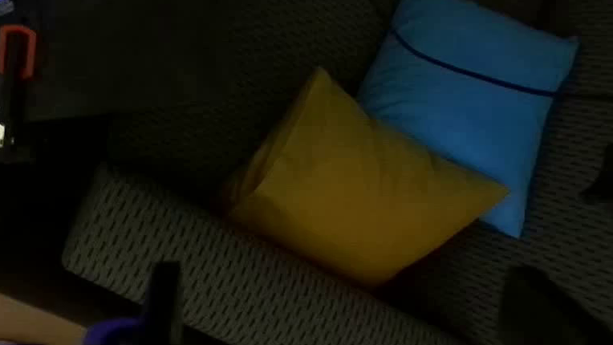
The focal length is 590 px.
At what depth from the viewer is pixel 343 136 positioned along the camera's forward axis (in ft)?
2.33

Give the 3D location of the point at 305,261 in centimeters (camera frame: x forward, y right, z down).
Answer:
(72.7, -0.2, 11.1)

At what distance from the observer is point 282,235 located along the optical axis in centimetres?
72.7

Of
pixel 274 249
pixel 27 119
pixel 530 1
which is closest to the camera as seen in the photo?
pixel 27 119

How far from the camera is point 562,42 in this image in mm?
840

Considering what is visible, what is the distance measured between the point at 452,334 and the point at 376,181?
252 millimetres

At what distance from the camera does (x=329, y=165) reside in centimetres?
70.4

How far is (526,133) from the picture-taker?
80.8 cm

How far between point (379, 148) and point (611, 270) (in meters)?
0.30

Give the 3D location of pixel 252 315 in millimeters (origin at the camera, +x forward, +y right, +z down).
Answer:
(668, -62, 166)

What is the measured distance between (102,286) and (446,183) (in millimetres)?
428

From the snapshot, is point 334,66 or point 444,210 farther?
point 334,66

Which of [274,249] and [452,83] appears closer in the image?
[274,249]

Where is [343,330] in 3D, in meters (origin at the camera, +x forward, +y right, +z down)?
(0.702, 0.043, 0.189)

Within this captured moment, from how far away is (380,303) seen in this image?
742 millimetres

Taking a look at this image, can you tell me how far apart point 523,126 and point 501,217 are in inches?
4.72

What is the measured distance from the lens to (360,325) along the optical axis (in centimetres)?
71.1

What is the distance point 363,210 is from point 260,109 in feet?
0.64

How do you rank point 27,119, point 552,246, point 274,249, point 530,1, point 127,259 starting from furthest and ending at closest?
point 530,1, point 552,246, point 274,249, point 127,259, point 27,119

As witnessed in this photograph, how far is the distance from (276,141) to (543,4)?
483 mm

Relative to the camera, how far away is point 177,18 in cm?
52.6

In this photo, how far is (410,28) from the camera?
0.82 m

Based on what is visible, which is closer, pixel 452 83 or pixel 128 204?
pixel 128 204
